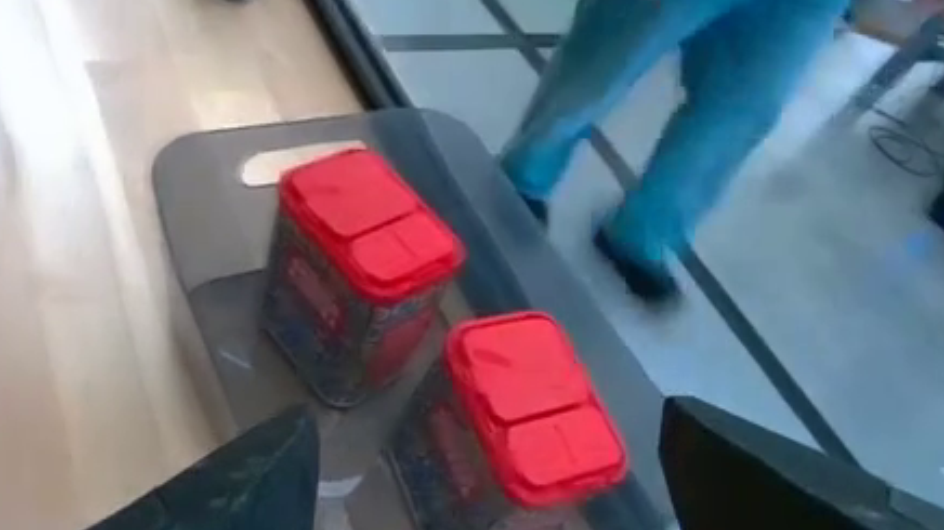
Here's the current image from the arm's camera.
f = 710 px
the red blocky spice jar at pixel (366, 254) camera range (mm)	243
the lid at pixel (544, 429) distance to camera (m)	0.22
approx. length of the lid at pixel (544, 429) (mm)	66
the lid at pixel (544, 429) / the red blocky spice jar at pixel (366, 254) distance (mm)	84
